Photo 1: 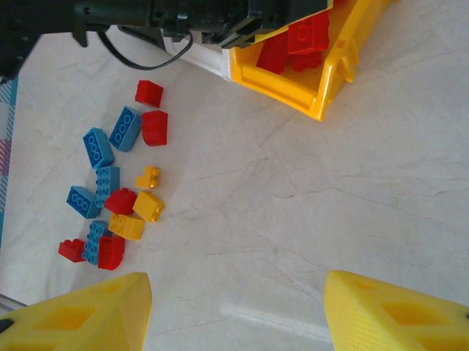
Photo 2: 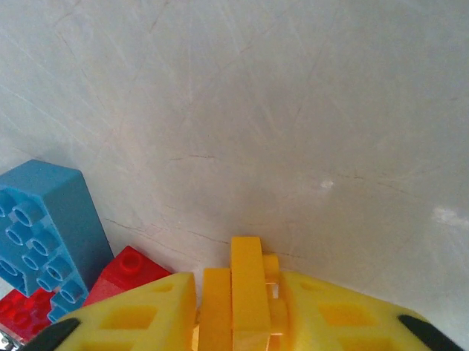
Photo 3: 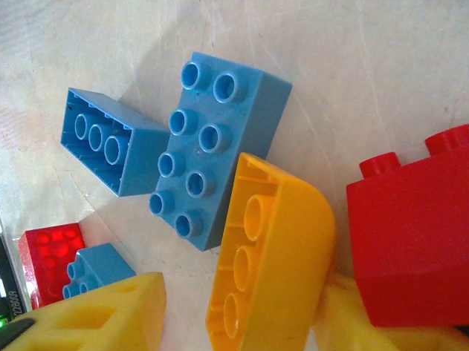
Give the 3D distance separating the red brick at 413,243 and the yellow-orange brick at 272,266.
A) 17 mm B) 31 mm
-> B)
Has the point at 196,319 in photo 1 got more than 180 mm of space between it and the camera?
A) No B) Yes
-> B)
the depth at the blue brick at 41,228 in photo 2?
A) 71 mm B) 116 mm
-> B)
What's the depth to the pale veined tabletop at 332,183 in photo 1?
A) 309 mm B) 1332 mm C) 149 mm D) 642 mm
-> A)
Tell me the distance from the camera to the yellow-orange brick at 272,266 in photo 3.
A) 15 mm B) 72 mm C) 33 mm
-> B)
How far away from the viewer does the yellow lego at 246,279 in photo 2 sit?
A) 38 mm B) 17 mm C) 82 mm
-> C)
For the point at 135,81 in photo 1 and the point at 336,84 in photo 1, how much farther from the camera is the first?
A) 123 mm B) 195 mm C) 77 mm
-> B)
